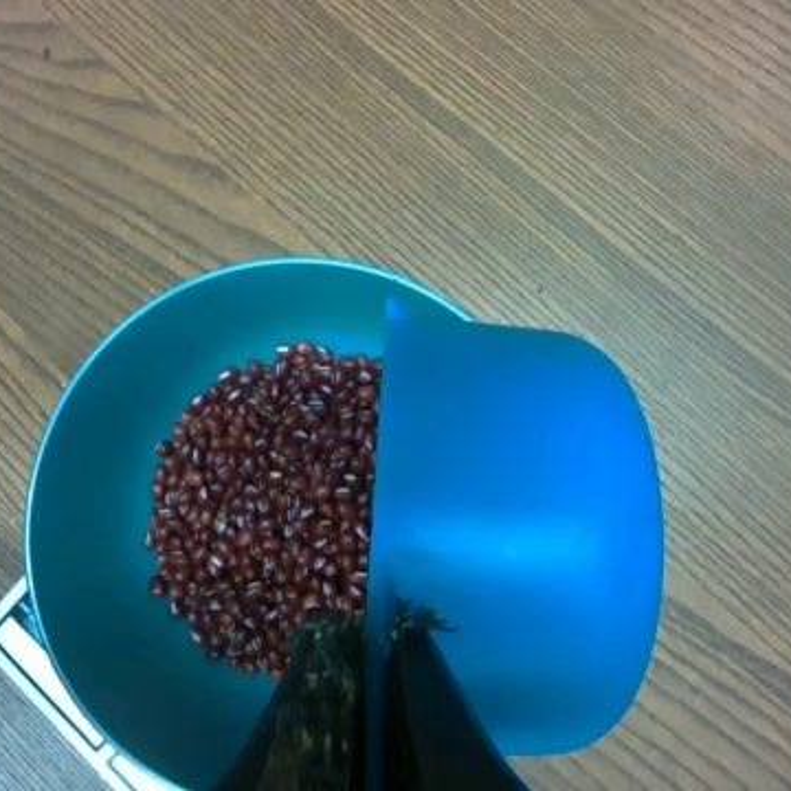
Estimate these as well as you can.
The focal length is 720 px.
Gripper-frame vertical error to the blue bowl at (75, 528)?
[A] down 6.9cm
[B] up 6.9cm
[A] down 6.9cm
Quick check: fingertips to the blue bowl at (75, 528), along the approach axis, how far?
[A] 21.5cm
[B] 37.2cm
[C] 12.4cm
[C] 12.4cm
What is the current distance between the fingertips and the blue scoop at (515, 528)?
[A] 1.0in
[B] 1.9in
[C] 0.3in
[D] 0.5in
[A] 1.0in
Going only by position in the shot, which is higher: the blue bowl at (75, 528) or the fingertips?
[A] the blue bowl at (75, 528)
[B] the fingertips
[A] the blue bowl at (75, 528)
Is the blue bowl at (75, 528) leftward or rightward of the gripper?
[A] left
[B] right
[A] left
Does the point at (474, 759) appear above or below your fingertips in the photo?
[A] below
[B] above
[A] below
